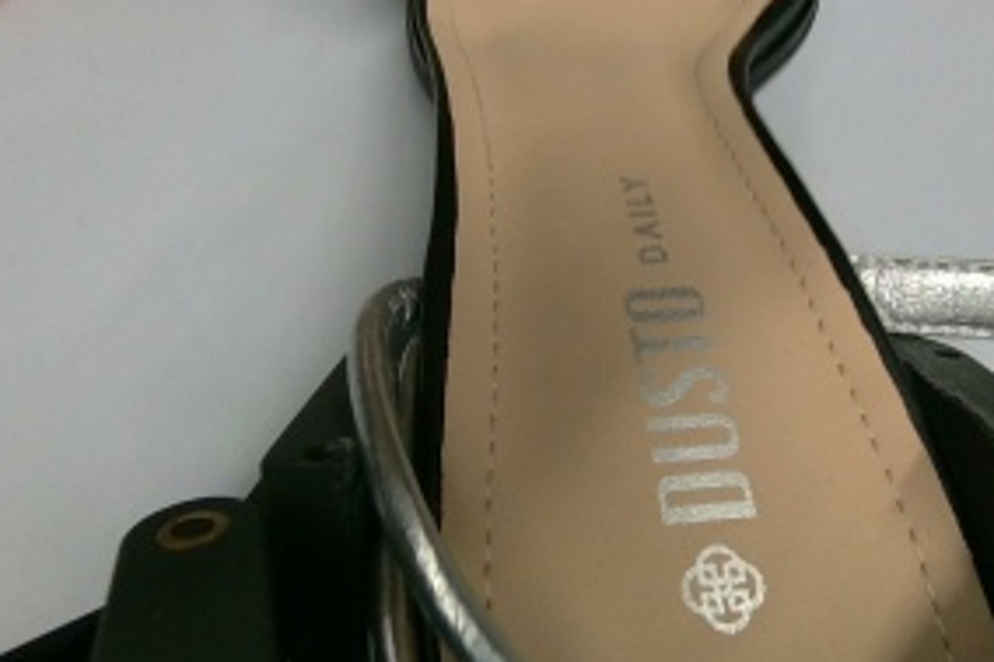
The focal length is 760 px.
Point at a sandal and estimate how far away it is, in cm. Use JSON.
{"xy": [701, 530], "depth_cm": 7.4}
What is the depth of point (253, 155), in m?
0.152
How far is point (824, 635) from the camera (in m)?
0.068
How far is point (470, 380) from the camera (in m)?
0.086
